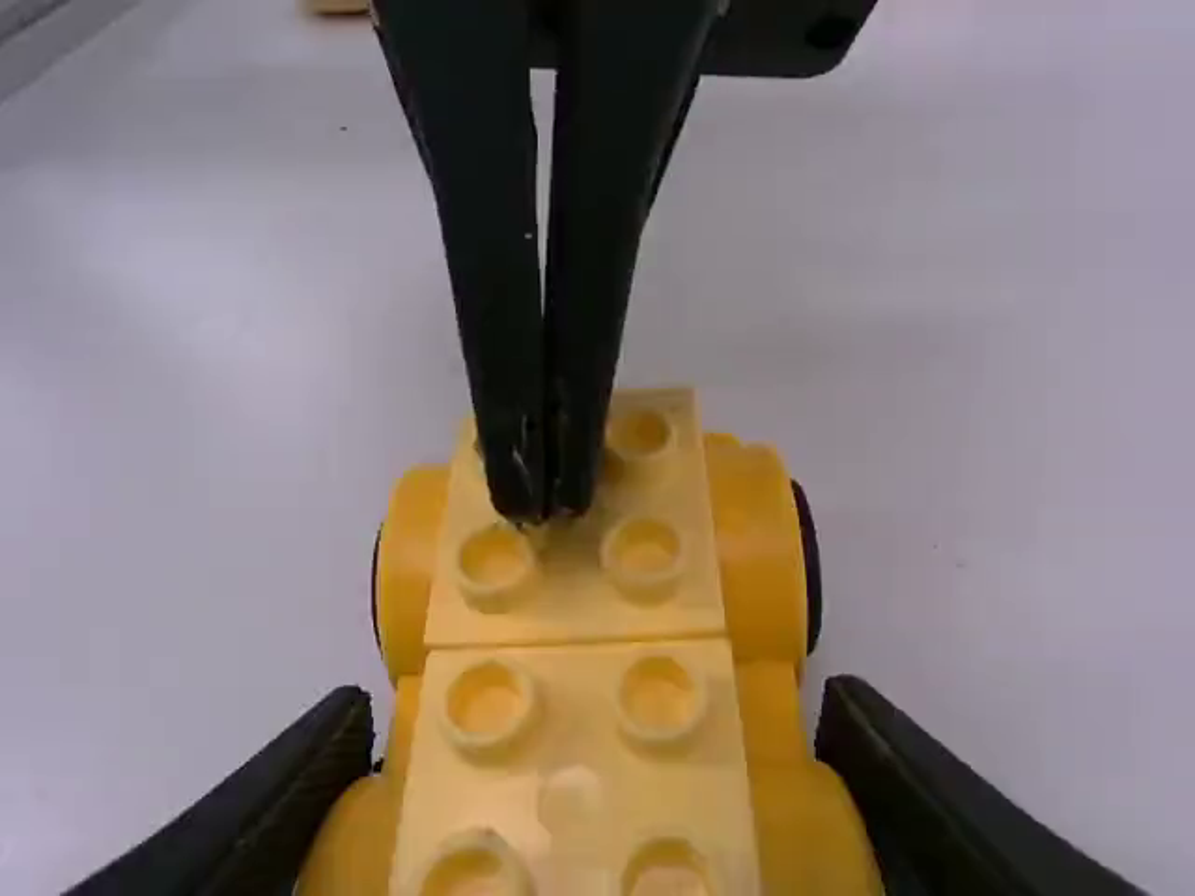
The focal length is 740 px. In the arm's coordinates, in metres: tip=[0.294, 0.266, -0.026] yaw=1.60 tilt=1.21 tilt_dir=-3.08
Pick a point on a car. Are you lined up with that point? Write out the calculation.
Car: pixel (570, 717)
Spot straight below the gripper: (605, 724)
Error right in the picture: about -0.002 m
Error up in the picture: about -0.009 m
Picture right, in the arm's axes = (cos(yaw), sin(yaw)) = (cos(1.60), sin(1.60)) = (-0.029, 1.000)
Picture up, in the arm's axes = (-sin(yaw), cos(yaw)) = (-1.000, -0.029)
Move = error right * picture right + error up * picture up = -0.002 * (-0.029, 1.000) + (-0.009) * (-1.000, -0.029) = (0.009, -0.002) m
Target = tip + move = (0.294, 0.266) + (0.009, -0.002) = (0.303, 0.264) m
Length of the move = sqrt(0.009^2 + (-0.002)^2) = 0.009 m
Lined up (within 0.02 m)? 0.009 < 0.02, so yes
